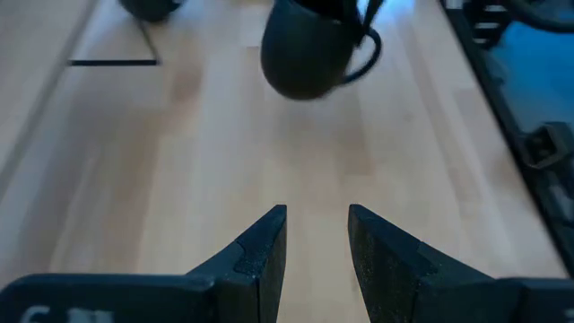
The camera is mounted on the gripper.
<question>how far is the spot at pixel (4, 132) from the point near (305, 49) in real life
Roughly is fine.</question>
<answer>About 26 cm.</answer>
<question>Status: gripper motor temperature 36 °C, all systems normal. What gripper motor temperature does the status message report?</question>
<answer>36 °C</answer>
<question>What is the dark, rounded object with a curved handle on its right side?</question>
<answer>It is a mug.</answer>
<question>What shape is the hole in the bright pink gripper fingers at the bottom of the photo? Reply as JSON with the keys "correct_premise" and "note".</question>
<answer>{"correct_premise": false, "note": "The gripper fingers are black, not bright pink, and no hole is plain to see in them."}</answer>
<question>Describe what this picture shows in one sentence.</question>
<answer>A gripper's two dark fingers point out over a light wooden surface, with a dark mug with a handle further ahead and other dark items near the edges.</answer>
